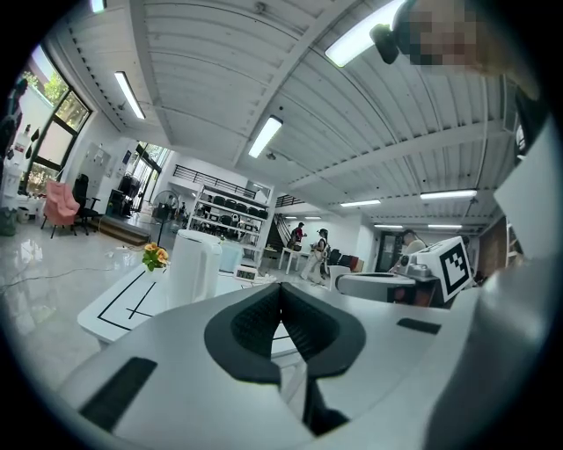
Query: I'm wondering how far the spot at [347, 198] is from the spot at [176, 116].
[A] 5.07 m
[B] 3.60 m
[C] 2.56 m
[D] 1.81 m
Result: A
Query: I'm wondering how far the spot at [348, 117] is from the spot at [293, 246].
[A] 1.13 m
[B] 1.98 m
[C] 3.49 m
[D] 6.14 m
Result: C
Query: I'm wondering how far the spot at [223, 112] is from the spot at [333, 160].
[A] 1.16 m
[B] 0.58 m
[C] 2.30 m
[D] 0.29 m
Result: C
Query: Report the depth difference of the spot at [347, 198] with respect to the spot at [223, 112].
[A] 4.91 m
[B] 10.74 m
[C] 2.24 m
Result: C
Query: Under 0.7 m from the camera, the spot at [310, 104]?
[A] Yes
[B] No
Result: B
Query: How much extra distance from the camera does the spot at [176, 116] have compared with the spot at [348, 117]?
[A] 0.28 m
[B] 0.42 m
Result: B
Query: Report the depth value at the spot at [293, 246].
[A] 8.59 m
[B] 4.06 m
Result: B
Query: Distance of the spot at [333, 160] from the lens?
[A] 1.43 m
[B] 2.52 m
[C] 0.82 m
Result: B
